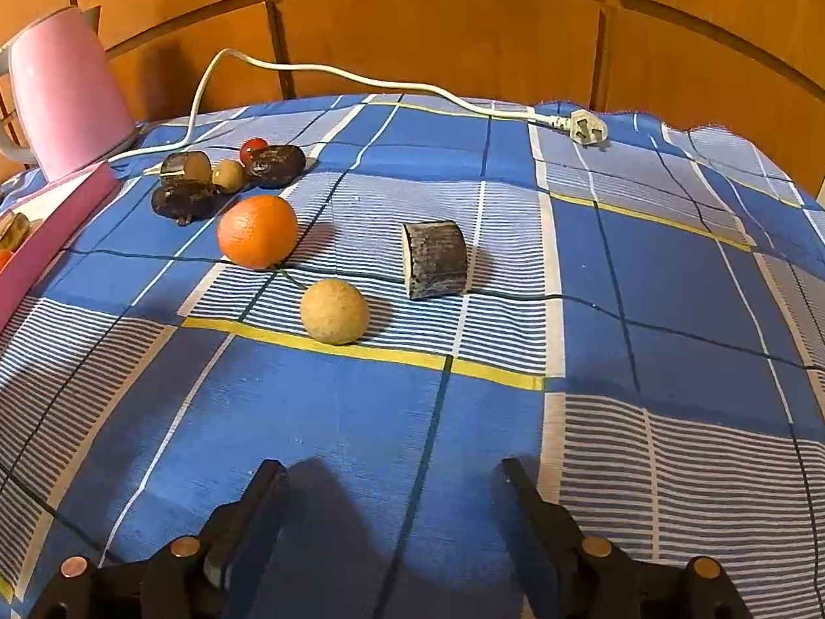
[request] 1 cm wide hole, the small tan fruit at (334, 310) pass or not
[reply] no
[request] How long would a straight line from the small tan fruit at (334, 310) to the cloth at (699, 366) be in cm?
[reply] They're about 16.1 cm apart.
[request] Find the depth of the cloth at (699, 366). I need it in cm.
[reply] Its depth is about 14.2 cm.
[request] Camera distance of the small tan fruit at (334, 310) in cm?
[reply] Looks like 15.0 cm.
